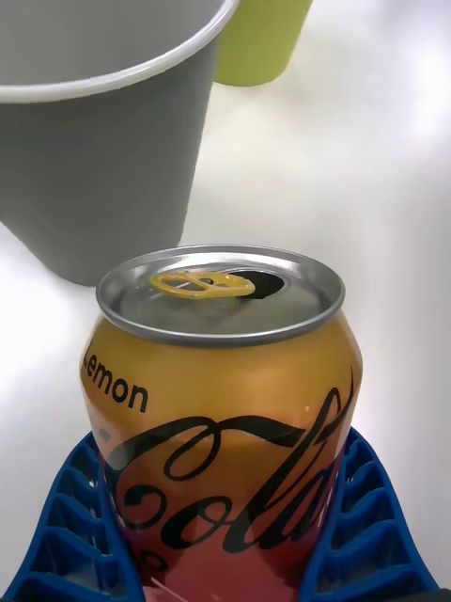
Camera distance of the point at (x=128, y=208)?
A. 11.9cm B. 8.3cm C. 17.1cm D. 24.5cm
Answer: D.
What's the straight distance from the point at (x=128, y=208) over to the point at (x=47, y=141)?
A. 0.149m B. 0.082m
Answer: B.
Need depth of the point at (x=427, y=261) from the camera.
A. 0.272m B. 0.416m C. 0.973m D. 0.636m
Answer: B.
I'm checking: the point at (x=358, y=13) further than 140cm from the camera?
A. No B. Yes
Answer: A.
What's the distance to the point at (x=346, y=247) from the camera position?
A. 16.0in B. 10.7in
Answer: A.
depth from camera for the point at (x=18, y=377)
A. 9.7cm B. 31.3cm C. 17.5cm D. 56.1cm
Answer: B.
